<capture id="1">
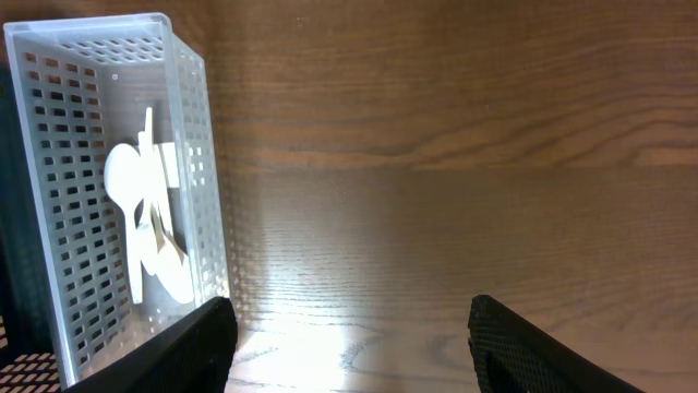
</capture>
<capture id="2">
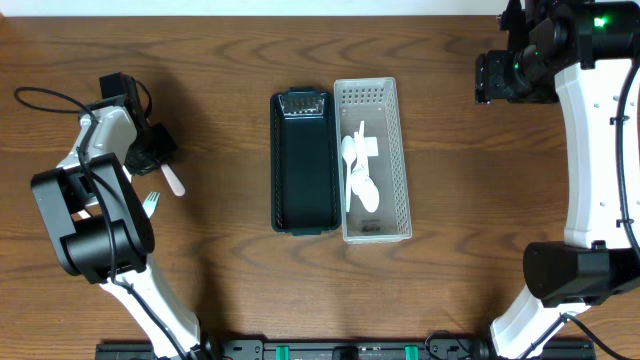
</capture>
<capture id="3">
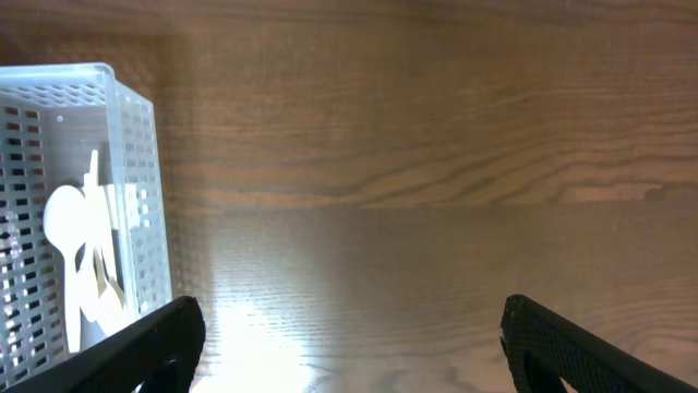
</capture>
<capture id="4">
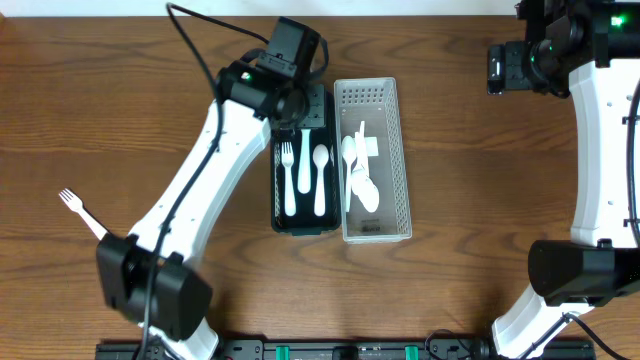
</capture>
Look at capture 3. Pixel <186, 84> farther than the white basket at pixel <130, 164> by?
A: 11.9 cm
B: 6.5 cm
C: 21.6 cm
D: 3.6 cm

B

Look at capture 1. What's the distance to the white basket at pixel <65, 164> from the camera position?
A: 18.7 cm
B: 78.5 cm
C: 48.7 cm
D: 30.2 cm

D

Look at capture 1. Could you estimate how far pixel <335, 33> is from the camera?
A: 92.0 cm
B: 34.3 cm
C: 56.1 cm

B

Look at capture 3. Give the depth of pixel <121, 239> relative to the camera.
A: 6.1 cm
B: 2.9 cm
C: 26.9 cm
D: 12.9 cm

C

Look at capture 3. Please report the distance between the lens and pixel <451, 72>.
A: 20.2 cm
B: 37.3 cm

B

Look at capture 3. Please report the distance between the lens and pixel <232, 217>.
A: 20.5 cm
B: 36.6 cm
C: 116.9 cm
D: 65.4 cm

B

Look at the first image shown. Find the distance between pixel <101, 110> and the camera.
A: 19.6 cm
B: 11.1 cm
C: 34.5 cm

C

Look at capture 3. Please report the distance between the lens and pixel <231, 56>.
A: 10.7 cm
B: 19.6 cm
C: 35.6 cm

C

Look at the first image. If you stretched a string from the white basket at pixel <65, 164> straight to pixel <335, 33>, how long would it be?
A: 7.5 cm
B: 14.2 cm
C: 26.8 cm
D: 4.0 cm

C

